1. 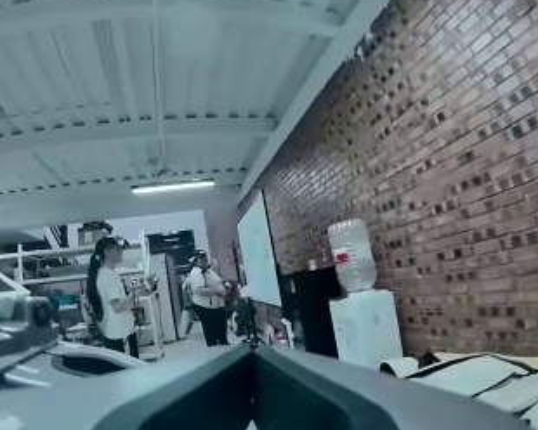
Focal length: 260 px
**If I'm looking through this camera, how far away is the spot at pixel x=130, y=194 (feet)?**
13.5

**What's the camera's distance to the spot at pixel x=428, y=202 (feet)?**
4.2

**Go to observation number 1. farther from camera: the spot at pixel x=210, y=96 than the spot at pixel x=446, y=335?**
yes

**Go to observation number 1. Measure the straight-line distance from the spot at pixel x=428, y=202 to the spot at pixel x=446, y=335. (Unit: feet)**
2.4

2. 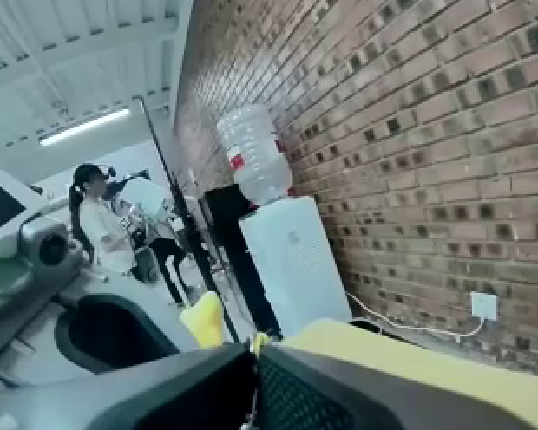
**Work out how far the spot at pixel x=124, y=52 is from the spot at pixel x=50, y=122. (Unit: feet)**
5.2

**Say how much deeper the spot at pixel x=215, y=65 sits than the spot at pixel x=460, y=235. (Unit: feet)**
3.4

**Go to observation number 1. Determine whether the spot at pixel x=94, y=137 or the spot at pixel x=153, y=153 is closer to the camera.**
spot at pixel x=94, y=137

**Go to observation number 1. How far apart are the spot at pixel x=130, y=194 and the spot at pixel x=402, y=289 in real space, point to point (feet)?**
13.7

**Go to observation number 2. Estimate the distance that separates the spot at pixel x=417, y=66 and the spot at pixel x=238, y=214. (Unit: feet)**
4.1

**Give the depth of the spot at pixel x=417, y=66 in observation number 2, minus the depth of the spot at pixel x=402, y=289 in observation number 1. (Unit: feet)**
-2.9

